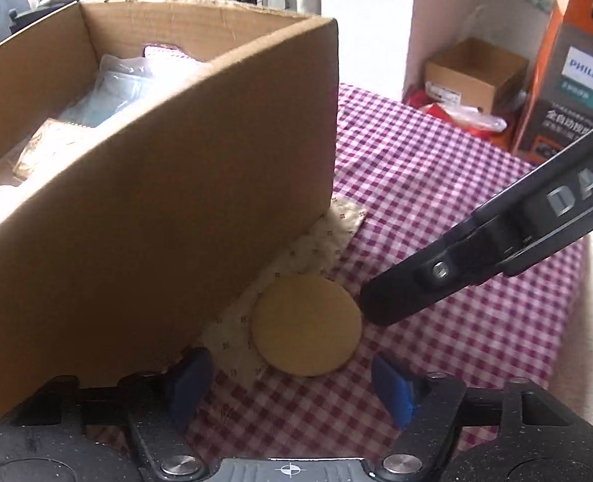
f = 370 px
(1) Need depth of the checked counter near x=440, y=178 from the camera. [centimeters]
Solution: Approximately 23.6 centimetres.
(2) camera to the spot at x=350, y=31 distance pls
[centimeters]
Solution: Approximately 86.6 centimetres.
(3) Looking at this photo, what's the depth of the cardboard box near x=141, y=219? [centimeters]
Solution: Approximately 10.5 centimetres.
